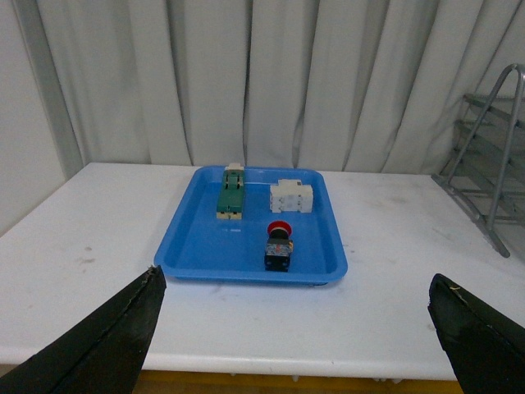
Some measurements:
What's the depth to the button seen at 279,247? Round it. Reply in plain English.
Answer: I'd say 46 centimeters.
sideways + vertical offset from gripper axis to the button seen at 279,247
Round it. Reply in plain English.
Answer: The gripper should go 2 centimeters to the right and 22 centimeters down.
